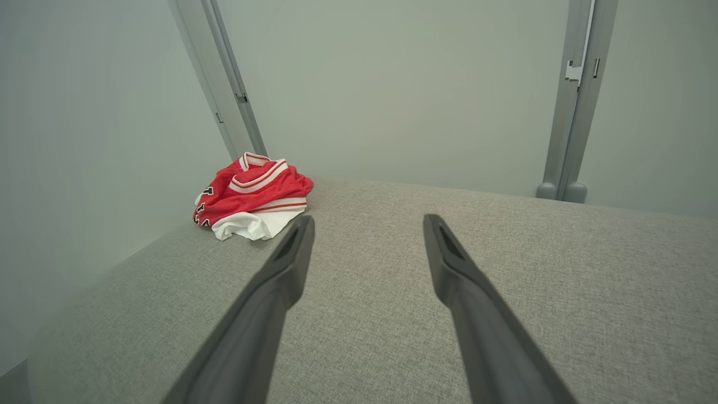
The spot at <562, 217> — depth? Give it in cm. 31.2cm
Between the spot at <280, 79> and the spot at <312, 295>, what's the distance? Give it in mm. 720mm
